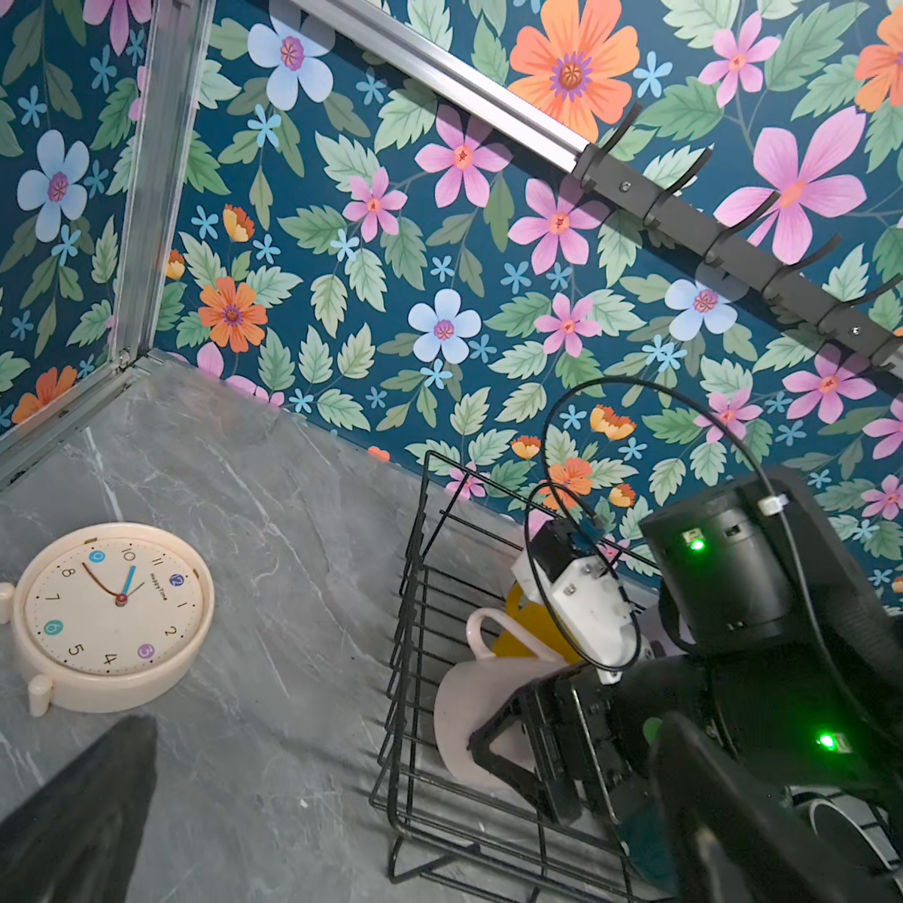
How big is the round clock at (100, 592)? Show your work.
Physical size ~ 12.9 cm
Edges: (78, 531), (142, 702)
Size in the image = sqrt((142 - 78)**2 + (702 - 531)**2) = 183 px
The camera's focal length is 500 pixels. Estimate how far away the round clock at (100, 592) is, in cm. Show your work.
Depth = focal length * physical size / size in the image = 500 * 12.9 / 183 = 35.2 cm
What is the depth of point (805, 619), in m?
0.20
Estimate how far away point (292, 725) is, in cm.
37.9
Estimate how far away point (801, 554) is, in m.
0.21
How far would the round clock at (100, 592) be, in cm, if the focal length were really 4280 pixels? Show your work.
Depth = focal length * physical size / size in the image = 4280 * 12.9 / 183 = 301.7 cm
